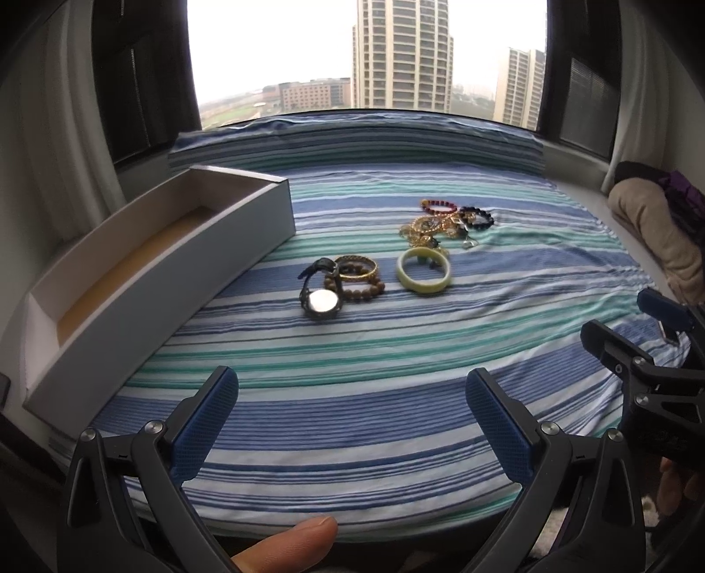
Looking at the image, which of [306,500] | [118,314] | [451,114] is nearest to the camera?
[306,500]

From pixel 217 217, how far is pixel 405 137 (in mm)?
560

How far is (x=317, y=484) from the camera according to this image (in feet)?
0.600

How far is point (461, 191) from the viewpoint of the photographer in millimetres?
544

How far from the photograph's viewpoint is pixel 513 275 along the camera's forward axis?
353 mm

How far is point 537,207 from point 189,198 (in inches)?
31.50

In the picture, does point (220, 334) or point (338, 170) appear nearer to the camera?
point (220, 334)

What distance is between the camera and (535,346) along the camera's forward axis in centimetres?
26.6

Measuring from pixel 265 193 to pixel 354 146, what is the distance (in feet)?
1.340

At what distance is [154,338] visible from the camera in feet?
0.870

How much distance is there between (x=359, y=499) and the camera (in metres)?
0.173

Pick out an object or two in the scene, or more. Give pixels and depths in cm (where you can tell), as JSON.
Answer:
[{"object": "red bead bracelet", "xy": [437, 206]}, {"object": "gold bangle", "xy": [356, 267]}, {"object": "wooden bead bracelet", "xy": [358, 295]}, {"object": "striped cloth", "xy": [375, 362], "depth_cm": 26.8}, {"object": "dark watch", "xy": [320, 295], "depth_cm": 31.9}, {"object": "long white box", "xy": [146, 282], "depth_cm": 23.4}]

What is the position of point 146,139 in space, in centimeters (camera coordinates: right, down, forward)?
(-69.9, -51.9, 62.1)

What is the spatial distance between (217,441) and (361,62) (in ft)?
3.129

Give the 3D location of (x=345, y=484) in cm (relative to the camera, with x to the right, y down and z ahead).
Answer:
(-0.4, 15.8, 18.3)

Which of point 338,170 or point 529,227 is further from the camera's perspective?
point 338,170

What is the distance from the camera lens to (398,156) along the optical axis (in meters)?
0.666

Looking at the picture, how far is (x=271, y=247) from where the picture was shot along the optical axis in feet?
1.292
